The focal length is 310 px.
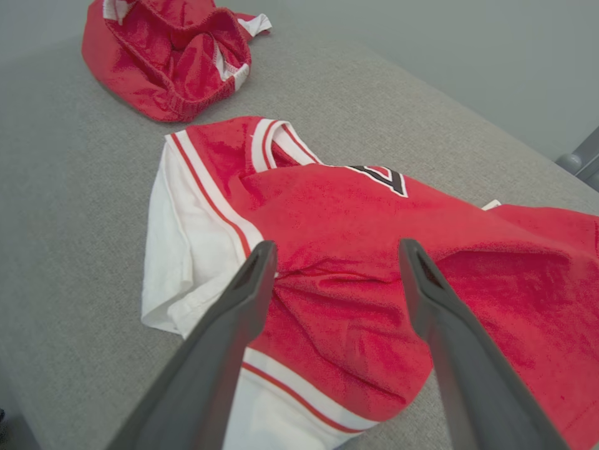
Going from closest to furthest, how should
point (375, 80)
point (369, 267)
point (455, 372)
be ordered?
point (455, 372) < point (369, 267) < point (375, 80)

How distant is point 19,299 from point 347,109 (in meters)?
0.322

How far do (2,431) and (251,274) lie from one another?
0.241m

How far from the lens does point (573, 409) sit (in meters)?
0.175

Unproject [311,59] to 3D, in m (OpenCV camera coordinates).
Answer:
(0.015, -0.204, 0.379)

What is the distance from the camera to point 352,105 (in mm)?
329

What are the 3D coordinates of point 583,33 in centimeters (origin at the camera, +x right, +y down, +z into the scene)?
(43.7, -29.6, 42.2)

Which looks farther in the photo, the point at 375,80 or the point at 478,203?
the point at 375,80

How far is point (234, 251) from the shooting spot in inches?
7.24

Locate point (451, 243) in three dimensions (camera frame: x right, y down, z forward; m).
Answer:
(0.082, 0.010, 0.161)

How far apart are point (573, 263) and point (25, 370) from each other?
35.8cm

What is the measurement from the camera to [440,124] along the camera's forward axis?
329mm

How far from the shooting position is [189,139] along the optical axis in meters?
0.245

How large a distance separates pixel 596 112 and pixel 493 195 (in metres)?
0.402

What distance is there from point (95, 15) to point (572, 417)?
21.06 inches

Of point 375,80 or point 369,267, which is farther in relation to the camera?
point 375,80

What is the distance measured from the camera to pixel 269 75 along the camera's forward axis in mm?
348

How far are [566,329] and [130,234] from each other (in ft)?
1.036

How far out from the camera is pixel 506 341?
188 mm

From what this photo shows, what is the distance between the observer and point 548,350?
18.8cm

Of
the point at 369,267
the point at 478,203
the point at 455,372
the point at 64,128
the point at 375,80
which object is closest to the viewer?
the point at 455,372

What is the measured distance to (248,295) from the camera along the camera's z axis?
0.083 m
